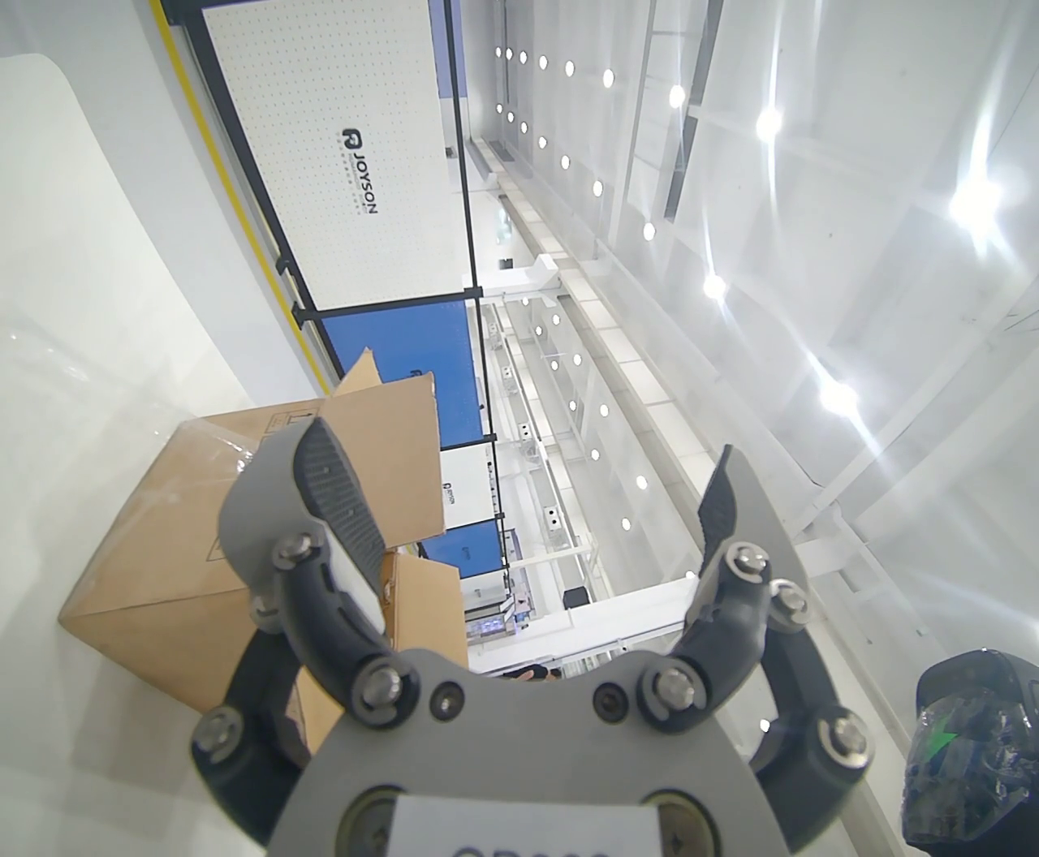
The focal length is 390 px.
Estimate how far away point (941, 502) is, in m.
2.248
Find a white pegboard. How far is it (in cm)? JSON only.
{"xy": [308, 70], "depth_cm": 162.2}
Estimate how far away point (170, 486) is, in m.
0.335
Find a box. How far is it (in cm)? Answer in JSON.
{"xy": [160, 602], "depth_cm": 24.9}
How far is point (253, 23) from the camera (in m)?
1.450
